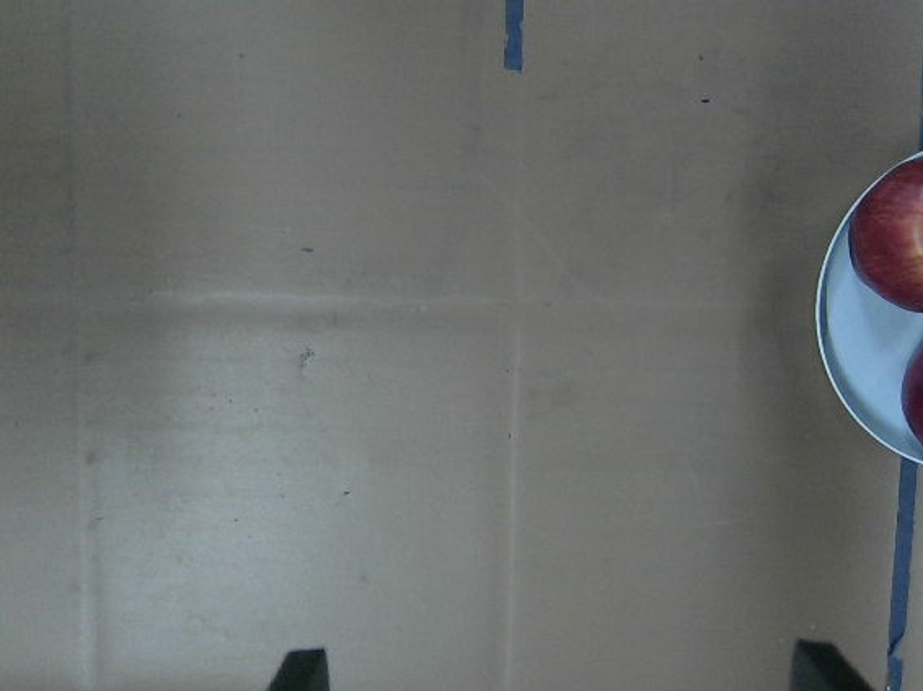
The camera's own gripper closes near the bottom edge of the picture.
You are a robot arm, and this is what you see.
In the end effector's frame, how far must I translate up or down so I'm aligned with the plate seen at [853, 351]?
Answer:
up by 54 millimetres
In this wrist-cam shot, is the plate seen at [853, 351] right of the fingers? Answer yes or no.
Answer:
yes
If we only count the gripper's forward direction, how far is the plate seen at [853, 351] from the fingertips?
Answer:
276 millimetres
